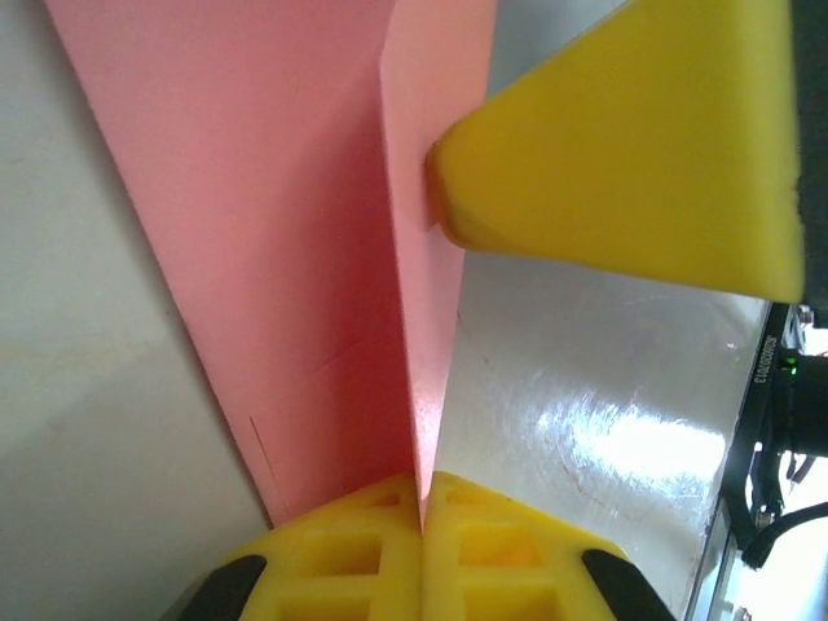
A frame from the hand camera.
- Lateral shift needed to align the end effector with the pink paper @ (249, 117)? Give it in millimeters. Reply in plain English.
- Taken left-right from the claw, the pink paper @ (249, 117) is located 24 millimeters left.
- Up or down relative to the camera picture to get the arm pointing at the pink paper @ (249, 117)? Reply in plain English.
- Judging by the wrist camera, the tool tip reaches alignment with the pink paper @ (249, 117) by moving up.
